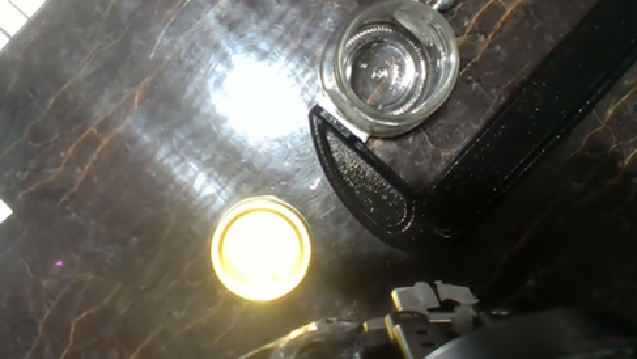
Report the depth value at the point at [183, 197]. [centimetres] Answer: 42.1 centimetres
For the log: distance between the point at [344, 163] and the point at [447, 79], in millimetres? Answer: 114 millimetres
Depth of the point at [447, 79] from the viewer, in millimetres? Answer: 317 millimetres
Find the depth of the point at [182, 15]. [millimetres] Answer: 414 millimetres
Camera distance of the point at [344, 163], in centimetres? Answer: 40.9 centimetres
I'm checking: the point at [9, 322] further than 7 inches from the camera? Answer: yes
